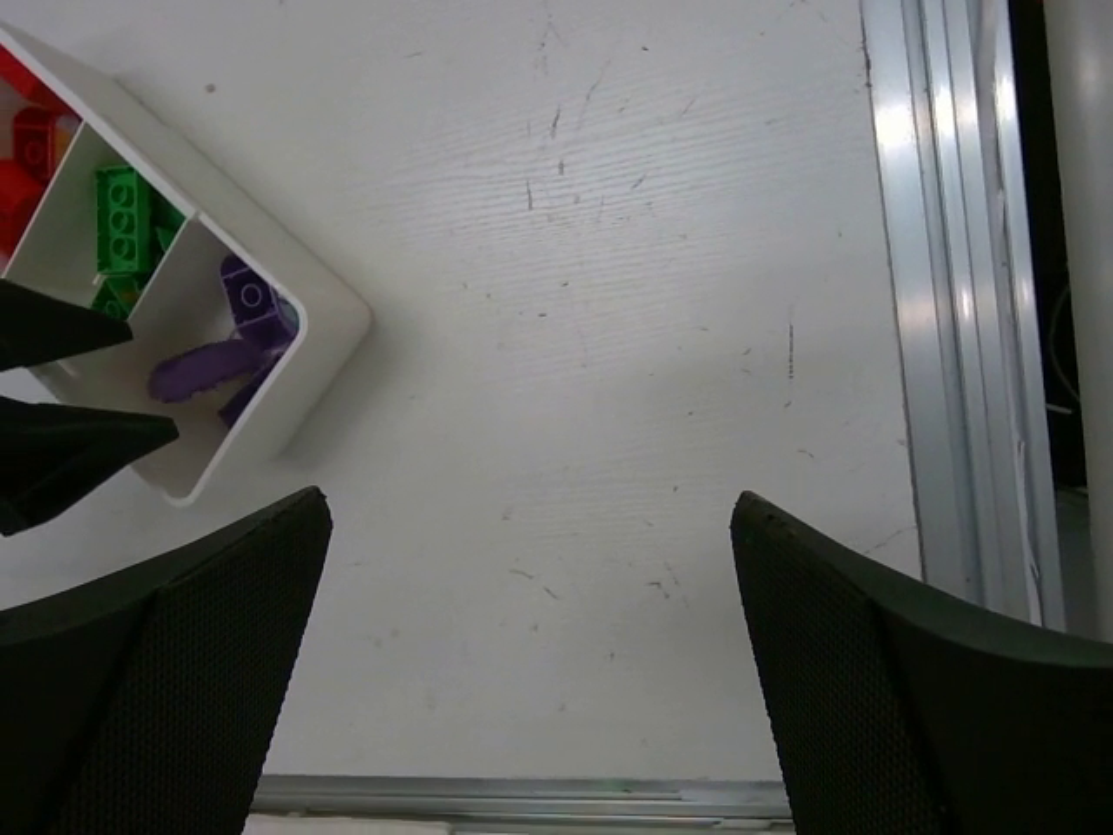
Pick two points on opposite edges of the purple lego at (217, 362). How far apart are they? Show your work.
True span ≈ 6.8 cm
Opposite edges: (148, 391), (256, 347)
Apparent span = √((256 − 148)² + (391 − 347)²) = 117 px
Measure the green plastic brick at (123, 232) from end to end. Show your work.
True span ≈ 6.5 cm
Opposite edges: (122, 166), (125, 273)
Apparent span = √((125 − 122)² + (273 − 166)²) = 107 px
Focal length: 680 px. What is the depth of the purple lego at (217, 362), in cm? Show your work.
Depth = focal length × true span ÷ apparent span = 680 × 6.8 ÷ 117 = 39.5 cm
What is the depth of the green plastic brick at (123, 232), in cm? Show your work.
Depth = focal length × true span ÷ apparent span = 680 × 6.5 ÷ 107 = 41.3 cm
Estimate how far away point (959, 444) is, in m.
0.370
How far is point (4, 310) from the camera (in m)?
0.337
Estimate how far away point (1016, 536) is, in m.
0.374
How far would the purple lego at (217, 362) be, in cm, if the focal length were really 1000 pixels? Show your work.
Depth = focal length × true span ÷ apparent span = 1000 × 6.8 ÷ 117 = 58.1 cm
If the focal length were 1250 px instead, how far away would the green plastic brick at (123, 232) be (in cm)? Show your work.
Depth = focal length × true span ÷ apparent span = 1250 × 6.5 ÷ 107 = 75.9 cm
